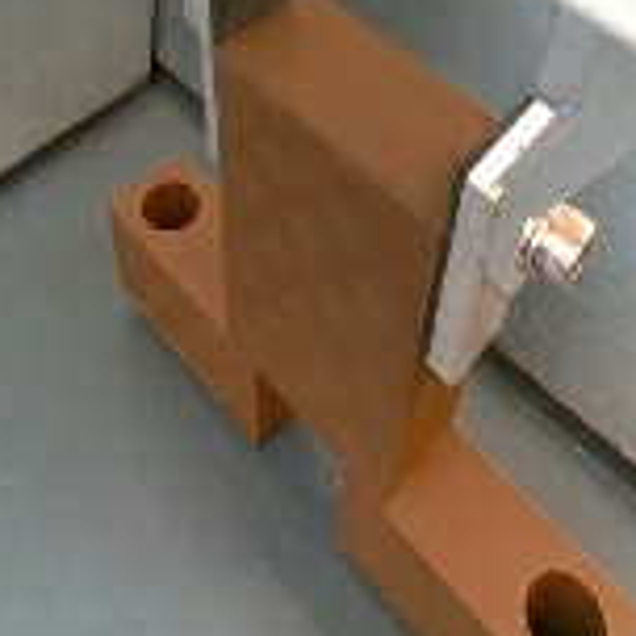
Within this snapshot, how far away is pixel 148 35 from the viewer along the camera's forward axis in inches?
12.13

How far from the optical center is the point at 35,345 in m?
0.231

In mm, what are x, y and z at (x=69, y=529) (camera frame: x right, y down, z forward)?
(-76, 48, 194)

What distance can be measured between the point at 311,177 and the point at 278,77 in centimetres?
1.8

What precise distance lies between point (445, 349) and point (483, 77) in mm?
130

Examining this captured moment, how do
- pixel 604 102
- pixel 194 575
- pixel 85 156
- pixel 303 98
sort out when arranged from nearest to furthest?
pixel 604 102
pixel 303 98
pixel 194 575
pixel 85 156

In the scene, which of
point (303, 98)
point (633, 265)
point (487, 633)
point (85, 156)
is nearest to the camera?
point (303, 98)

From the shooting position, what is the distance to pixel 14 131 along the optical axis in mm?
271

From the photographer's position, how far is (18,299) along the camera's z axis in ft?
0.791

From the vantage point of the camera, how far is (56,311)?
9.43 inches

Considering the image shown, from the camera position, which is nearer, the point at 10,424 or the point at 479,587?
the point at 479,587

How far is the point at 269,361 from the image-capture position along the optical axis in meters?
0.190

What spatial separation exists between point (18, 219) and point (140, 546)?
12.7 centimetres

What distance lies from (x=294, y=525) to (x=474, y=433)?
2.59 inches

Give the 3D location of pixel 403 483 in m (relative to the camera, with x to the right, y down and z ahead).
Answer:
(0.024, 0.035, 0.182)

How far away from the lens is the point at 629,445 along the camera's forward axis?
206mm

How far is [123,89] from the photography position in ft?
0.990

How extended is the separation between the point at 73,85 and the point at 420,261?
0.215 meters

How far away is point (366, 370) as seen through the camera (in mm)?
156

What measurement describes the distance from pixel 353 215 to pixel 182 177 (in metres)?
0.125

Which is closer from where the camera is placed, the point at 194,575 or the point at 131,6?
the point at 194,575

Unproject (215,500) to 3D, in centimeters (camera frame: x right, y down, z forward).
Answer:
(-3.2, 4.3, 20.3)

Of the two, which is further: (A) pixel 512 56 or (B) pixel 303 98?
(A) pixel 512 56
